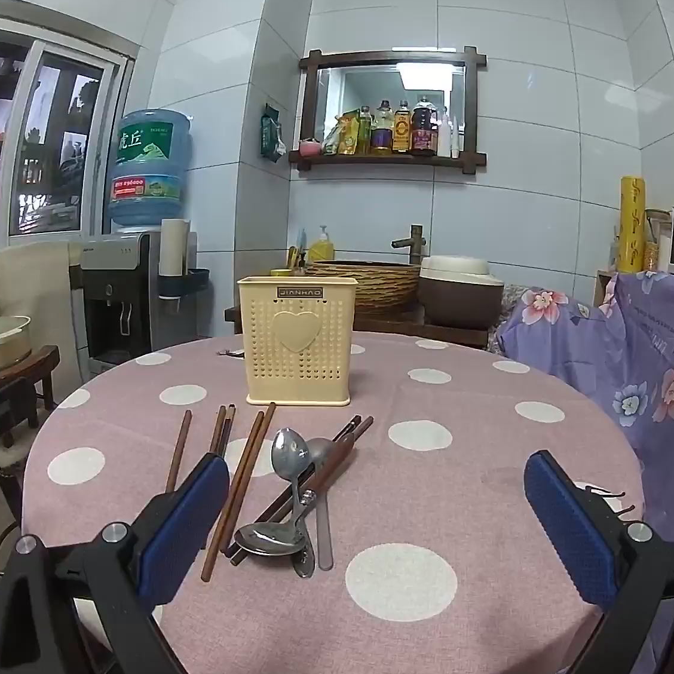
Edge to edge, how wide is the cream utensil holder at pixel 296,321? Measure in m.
0.130 m.
